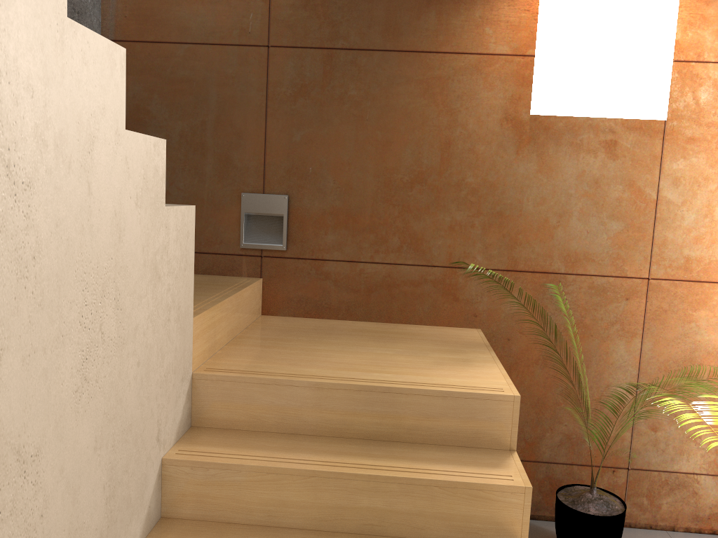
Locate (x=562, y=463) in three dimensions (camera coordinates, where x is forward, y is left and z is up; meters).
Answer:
(2.98, -0.98, -0.93)

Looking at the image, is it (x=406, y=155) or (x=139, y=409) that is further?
(x=406, y=155)

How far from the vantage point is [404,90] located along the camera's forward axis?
9.31 feet

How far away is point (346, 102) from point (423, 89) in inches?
14.1

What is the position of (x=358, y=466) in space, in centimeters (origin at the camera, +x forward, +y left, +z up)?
(180, 0, -57)

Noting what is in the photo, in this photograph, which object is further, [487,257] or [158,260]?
[487,257]

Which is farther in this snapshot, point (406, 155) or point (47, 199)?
point (406, 155)

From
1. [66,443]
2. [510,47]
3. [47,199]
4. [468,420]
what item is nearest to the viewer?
[47,199]

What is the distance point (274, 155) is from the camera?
2910 millimetres

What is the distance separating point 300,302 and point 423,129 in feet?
3.26

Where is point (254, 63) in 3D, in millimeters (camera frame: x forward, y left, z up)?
(2870, 481, 950)

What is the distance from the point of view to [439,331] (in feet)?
9.29

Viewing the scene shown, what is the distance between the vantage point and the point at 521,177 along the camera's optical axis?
2846 mm

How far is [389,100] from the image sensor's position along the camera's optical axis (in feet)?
9.34

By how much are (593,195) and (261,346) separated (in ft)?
5.37

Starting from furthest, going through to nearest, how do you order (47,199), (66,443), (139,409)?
1. (139,409)
2. (66,443)
3. (47,199)

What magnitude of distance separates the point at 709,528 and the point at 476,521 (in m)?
1.90

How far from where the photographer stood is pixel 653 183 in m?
2.81

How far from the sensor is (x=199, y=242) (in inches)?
117

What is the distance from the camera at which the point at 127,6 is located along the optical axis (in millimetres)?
2879

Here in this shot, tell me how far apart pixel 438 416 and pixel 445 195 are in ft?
4.02

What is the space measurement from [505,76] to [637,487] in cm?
203

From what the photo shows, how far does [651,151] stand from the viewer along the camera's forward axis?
2793 millimetres
